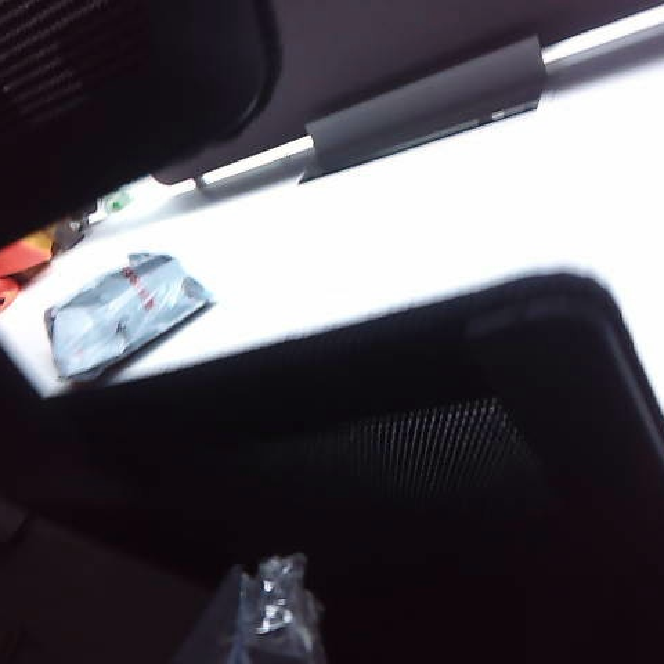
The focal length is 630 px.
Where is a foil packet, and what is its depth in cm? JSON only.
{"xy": [136, 303], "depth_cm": 85.8}
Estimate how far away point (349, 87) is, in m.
1.023
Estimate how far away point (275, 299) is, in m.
0.749
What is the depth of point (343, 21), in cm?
94.4
